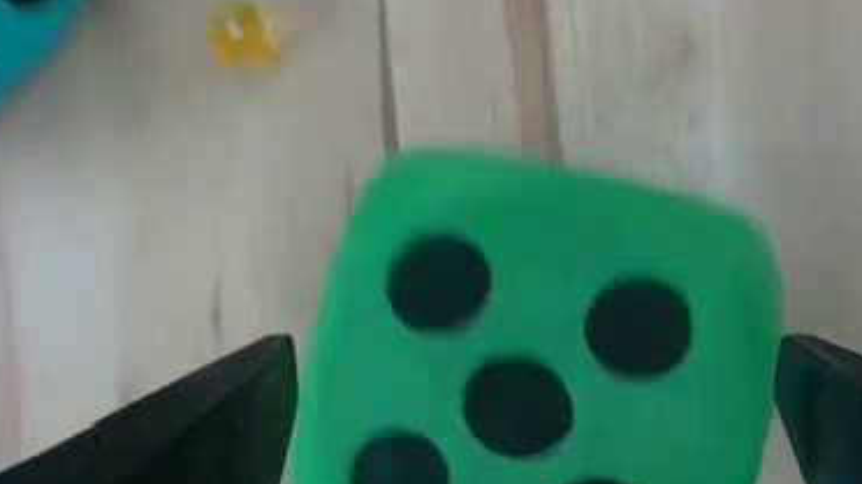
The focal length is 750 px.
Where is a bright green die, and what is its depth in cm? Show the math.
Location: (522, 422)
Edge pixels: (313, 353), (761, 452)
Size in pixels = sqrt((761 - 313)**2 + (452 - 353)**2) = 459 px
Real size ~ 7.1 cm
Distance = focal length * real size / size in pixels = 750 * 7.1 / 459 = 11.6 cm
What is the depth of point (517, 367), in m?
0.12
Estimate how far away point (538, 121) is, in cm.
19.9
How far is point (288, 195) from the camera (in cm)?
20.8
